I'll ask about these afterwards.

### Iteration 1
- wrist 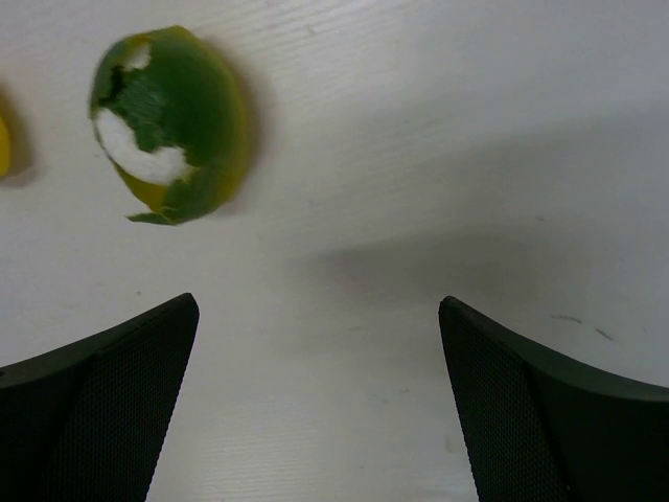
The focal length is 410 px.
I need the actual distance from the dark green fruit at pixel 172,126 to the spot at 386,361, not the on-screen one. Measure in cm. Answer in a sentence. A string stretched from the dark green fruit at pixel 172,126 to the spot at 386,361 would measure 17.3 cm.
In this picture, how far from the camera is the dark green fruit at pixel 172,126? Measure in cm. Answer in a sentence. Relative to the camera, the dark green fruit at pixel 172,126 sits at a depth of 15.8 cm.
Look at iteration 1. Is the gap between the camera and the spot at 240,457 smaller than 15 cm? No

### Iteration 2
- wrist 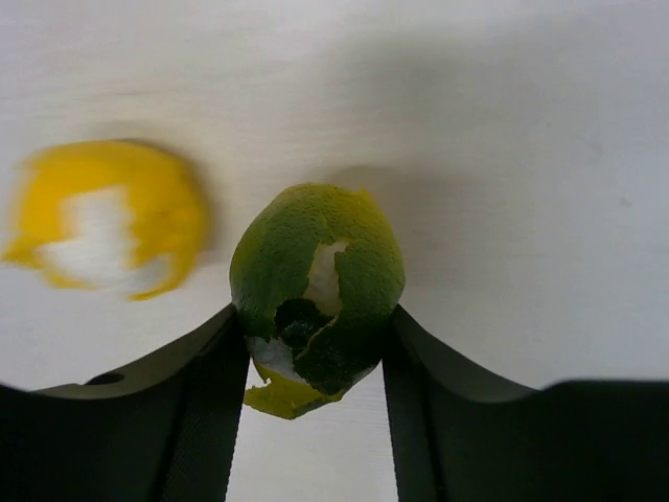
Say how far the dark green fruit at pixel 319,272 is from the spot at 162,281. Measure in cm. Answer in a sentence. Taking depth into account, the dark green fruit at pixel 319,272 and the spot at 162,281 are 9.6 cm apart.
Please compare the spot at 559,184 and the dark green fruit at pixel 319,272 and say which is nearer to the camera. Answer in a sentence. Between the spot at 559,184 and the dark green fruit at pixel 319,272, the one closer to the camera is the dark green fruit at pixel 319,272.
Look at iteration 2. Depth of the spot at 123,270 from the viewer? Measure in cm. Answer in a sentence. The range from the camera to the spot at 123,270 is 16.2 cm.
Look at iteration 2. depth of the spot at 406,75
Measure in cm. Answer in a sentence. The spot at 406,75 sits 15.6 cm from the camera.
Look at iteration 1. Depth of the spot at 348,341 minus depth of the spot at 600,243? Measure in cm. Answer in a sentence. The additional distance from the camera to the spot at 348,341, beyond the spot at 600,243, is 5.5 cm.
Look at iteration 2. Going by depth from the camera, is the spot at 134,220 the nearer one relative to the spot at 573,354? Yes
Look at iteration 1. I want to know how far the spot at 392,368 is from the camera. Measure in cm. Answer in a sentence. The estimated depth of the spot at 392,368 from the camera is 25.0 cm.
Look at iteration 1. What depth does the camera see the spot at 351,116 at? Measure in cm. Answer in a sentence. Along the camera's viewing axis, the spot at 351,116 is 19.4 cm out.
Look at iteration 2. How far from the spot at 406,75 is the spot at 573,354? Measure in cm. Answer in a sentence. distance from the spot at 573,354 to the spot at 406,75 is roughly 16.6 cm
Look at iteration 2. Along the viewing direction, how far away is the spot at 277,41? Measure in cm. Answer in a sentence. By my estimate, the spot at 277,41 is 15.6 cm from the camera.
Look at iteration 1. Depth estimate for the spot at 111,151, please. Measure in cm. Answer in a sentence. The distance between the lens and the spot at 111,151 is 17.3 cm.
